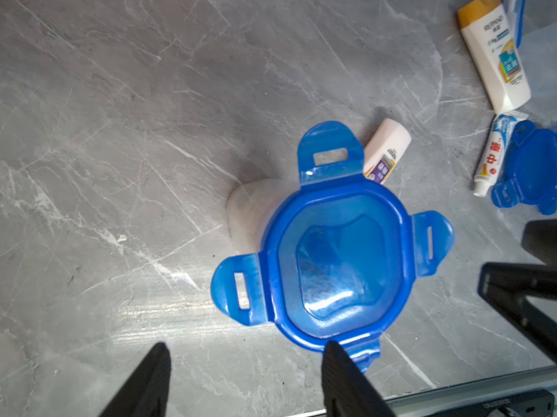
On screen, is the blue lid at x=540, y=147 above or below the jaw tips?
above
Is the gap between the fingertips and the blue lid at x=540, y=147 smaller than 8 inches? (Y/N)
N
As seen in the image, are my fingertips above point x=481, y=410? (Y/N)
Y
